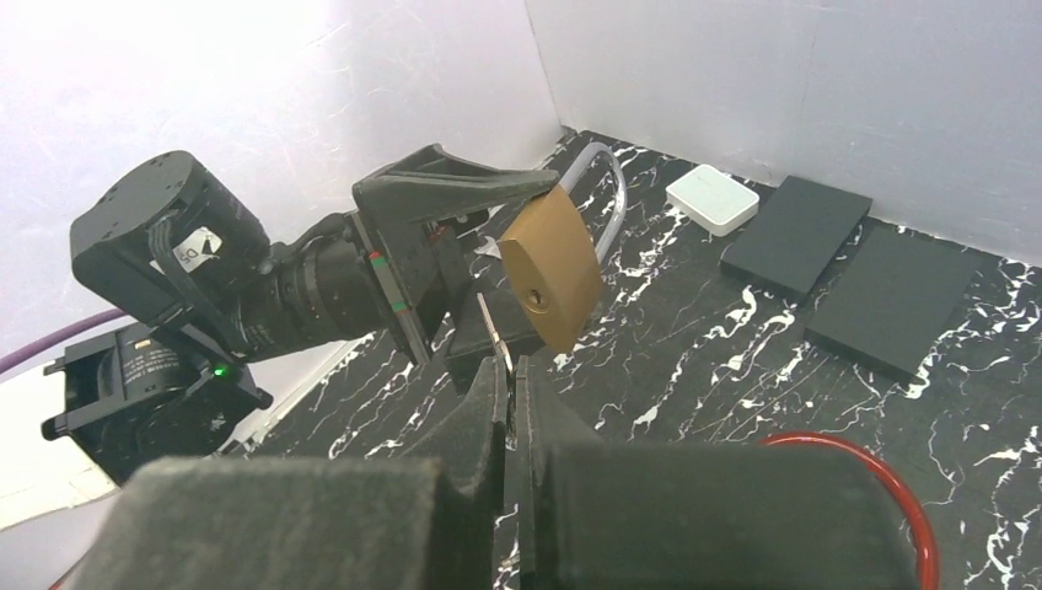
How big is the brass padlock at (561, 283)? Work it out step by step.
Actual size ≈ 5.6 cm
Edge pixels: (524, 209), (583, 326)
Size in the image = √((583 - 524)² + (326 - 209)²) = 131 px
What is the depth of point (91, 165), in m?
0.506
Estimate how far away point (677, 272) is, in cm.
65.6
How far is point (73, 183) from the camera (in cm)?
50.2
